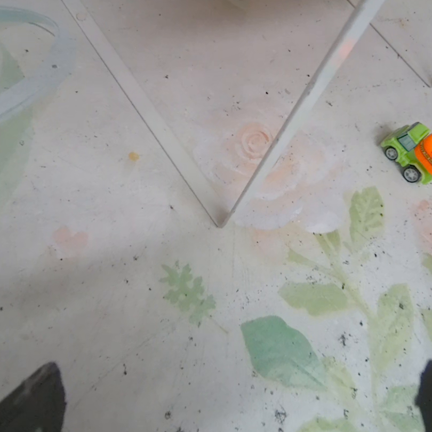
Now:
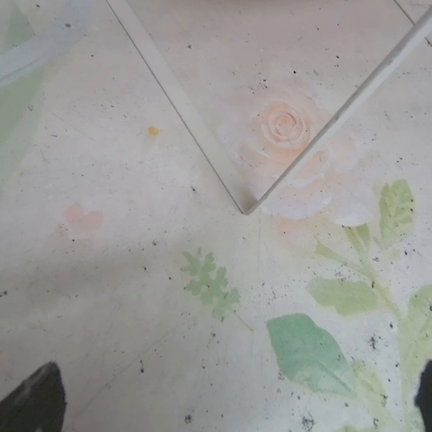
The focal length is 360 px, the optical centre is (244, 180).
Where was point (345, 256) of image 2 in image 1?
[316, 261]
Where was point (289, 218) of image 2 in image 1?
[262, 228]
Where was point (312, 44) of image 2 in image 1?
[283, 65]
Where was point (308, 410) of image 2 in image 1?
[281, 404]
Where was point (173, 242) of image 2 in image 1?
[153, 256]
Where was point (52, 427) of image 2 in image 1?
on the gripper
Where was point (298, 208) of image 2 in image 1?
[271, 219]
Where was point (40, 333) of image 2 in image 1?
[33, 343]
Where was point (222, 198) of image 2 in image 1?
[198, 214]
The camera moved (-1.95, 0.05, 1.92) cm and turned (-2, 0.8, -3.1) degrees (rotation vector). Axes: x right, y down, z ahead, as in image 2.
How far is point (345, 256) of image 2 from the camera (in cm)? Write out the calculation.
In image 1: (316, 261)
Lens distortion: small, but non-square pixels can throw off triangulation
Depth by eye ~ 21.3 cm
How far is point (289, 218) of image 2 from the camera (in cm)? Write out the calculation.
In image 1: (262, 228)
Lens distortion: small
With the camera's turn undone = (262, 228) rotated by (2, -0.8, 3.1) degrees = (255, 216)
Parallax in x = 255 - 289 = -34 px
Pixels from centre = 255 - 244 = 11 px
Depth = (focal length * move right - pixels from centre * move ahead) / parallax = (360 * (-1.95) - 11 * 1.92) / (-34) = (-702 - 21.12) / (-34) = -723.12 / (-34) = 21.3 cm
